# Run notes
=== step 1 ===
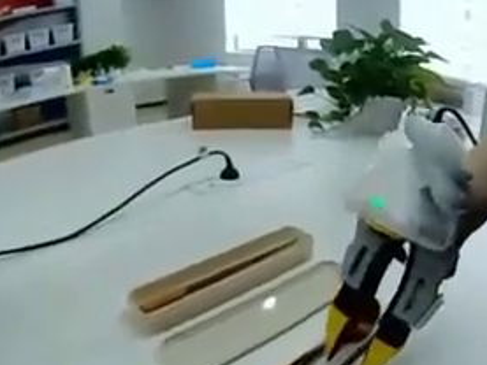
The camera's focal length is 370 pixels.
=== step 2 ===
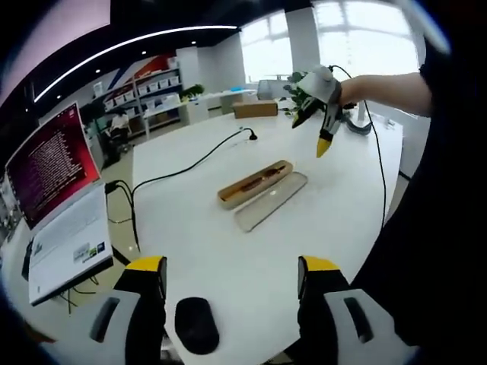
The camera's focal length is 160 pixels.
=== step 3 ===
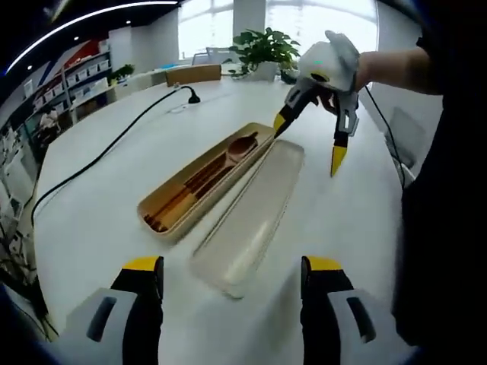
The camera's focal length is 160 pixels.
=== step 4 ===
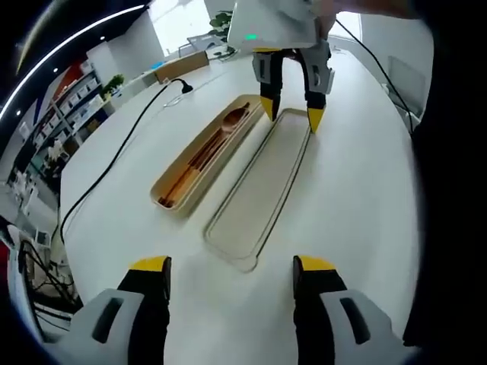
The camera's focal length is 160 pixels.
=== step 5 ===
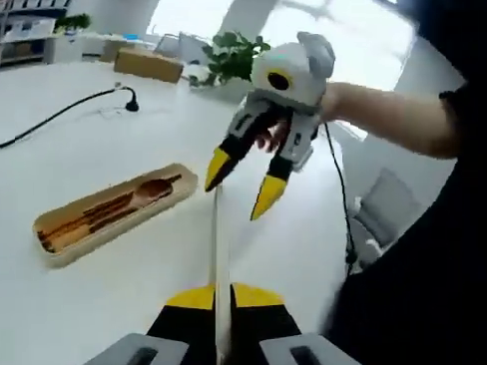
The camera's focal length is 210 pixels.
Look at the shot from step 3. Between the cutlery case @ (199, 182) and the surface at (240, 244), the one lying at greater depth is the cutlery case @ (199, 182).
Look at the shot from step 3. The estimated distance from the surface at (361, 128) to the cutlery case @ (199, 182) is 0.54 m.
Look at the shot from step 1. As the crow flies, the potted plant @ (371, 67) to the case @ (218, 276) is 0.89 m.
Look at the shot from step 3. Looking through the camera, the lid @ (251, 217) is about 0.16 m away.
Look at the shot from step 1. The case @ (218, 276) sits 0.39 m from the camera.
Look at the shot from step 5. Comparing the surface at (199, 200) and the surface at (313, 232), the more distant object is the surface at (313, 232).
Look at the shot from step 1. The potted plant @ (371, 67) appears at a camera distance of 1.04 m.
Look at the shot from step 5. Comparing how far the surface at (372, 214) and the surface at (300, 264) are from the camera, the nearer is the surface at (300, 264).
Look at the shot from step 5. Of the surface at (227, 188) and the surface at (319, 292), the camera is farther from the surface at (227, 188).
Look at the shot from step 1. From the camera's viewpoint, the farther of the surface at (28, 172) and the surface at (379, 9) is the surface at (379, 9).
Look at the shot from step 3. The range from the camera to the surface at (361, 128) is 0.40 m.
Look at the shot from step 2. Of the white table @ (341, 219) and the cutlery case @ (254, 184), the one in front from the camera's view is the white table.
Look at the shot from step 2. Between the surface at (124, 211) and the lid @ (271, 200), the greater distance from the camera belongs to the surface at (124, 211).
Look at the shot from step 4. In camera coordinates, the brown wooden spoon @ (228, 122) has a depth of 0.23 m.
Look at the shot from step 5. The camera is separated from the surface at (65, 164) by 0.22 m.
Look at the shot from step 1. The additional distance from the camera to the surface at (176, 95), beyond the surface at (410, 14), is 0.70 m.
